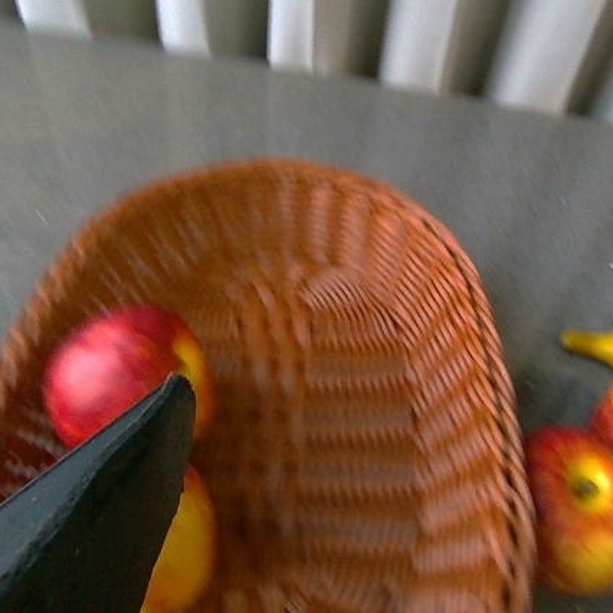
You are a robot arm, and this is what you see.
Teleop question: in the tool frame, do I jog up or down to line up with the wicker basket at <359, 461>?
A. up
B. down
B.
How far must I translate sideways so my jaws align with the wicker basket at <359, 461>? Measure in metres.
left by 0.014 m
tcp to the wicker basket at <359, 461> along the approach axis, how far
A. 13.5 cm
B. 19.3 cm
A.
